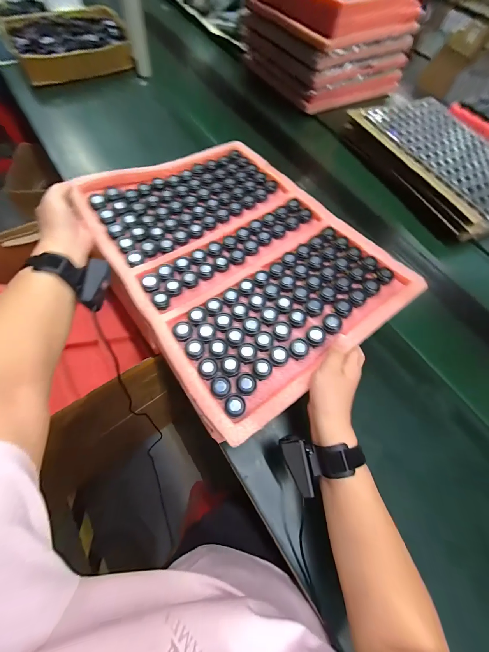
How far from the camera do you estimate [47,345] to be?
28.1 cm

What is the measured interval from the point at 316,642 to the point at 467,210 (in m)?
0.868

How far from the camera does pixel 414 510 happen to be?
15.57 inches

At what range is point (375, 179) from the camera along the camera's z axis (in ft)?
2.638

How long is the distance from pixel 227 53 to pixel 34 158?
1.054 meters

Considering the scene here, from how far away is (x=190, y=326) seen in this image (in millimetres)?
383

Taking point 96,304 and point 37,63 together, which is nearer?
point 96,304

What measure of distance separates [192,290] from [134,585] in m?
0.344

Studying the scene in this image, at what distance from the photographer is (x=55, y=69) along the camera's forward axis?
783 millimetres

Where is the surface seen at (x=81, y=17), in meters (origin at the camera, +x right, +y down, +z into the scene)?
(-0.570, -1.075, 0.899)

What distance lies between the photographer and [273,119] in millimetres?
924

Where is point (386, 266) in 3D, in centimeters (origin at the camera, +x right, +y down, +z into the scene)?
(23.0, -9.6, 41.7)

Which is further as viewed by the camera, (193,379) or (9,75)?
(9,75)

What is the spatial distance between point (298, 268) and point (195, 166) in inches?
12.70

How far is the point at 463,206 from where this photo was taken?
651mm

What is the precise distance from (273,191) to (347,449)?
1.566 feet

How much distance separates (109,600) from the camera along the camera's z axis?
189 mm

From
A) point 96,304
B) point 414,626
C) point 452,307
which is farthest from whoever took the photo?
point 452,307

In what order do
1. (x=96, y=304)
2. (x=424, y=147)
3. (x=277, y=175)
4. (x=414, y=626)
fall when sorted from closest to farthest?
(x=414, y=626), (x=96, y=304), (x=277, y=175), (x=424, y=147)

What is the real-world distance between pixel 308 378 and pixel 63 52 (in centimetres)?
120.5

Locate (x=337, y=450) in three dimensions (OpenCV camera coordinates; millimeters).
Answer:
(109, 145, 301)

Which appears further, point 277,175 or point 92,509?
point 92,509

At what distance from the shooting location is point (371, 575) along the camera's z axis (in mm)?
264
